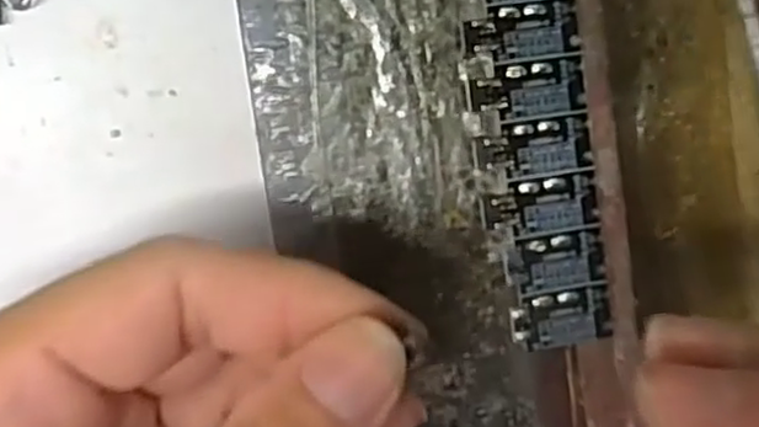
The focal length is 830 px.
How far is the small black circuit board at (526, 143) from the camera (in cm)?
15.4
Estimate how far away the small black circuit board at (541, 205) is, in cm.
15.3
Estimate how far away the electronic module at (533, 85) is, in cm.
15.2
